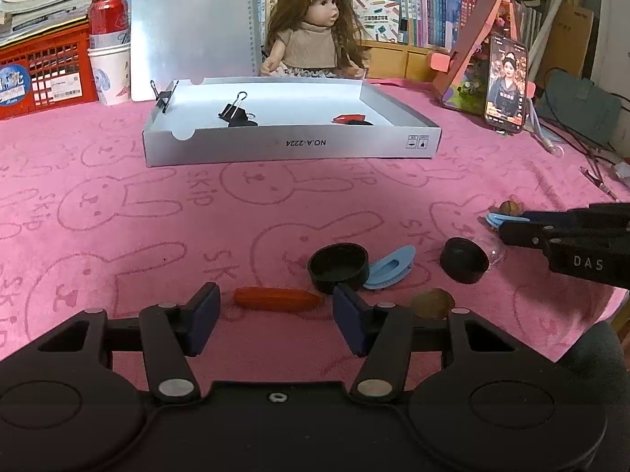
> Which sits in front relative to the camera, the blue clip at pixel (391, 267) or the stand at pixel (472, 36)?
The blue clip
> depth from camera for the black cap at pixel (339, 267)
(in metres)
0.186 m
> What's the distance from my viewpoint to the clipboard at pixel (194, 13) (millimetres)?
496 mm
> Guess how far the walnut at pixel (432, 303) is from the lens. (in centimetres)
15.9 cm
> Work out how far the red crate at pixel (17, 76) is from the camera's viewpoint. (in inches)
17.6 in
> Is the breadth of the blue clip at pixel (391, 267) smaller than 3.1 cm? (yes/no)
Yes
